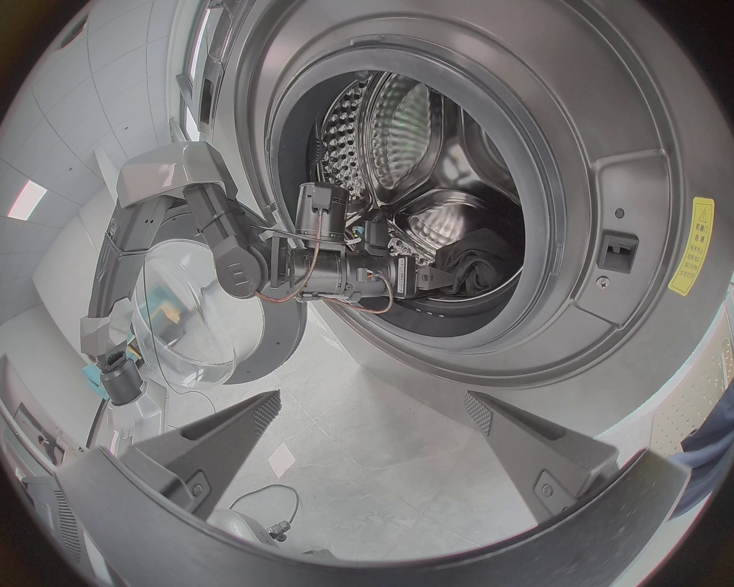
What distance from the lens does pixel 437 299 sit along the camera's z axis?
0.299m

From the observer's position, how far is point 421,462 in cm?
35.9

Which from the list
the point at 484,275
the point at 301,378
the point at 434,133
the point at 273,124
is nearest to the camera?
the point at 273,124

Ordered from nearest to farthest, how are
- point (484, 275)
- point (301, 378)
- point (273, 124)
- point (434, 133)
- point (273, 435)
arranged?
point (273, 124) < point (484, 275) < point (434, 133) < point (273, 435) < point (301, 378)

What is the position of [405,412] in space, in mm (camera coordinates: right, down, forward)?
(101, 316, 473)

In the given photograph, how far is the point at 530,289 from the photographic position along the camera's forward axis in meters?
0.109

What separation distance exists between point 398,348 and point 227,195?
0.320m

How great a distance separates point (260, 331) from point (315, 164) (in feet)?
1.048

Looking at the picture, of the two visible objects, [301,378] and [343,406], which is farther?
[301,378]

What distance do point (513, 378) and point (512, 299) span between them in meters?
0.114

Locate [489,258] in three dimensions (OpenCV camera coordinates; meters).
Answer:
(0.172, -0.048, 0.250)

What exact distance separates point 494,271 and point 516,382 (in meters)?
0.142

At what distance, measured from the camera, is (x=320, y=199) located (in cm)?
18.6

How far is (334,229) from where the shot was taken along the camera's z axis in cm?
20.2

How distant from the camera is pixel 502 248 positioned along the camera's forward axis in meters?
0.237

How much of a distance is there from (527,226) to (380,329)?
0.885 feet

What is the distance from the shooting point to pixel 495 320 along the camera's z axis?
0.491ft

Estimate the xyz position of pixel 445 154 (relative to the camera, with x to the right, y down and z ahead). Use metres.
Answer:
(0.145, -0.258, 0.309)

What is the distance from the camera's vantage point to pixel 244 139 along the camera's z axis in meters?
0.196

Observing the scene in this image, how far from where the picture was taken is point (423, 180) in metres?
0.385

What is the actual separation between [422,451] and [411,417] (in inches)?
3.65

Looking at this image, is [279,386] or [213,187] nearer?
[213,187]

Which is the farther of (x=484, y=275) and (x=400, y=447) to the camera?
(x=400, y=447)
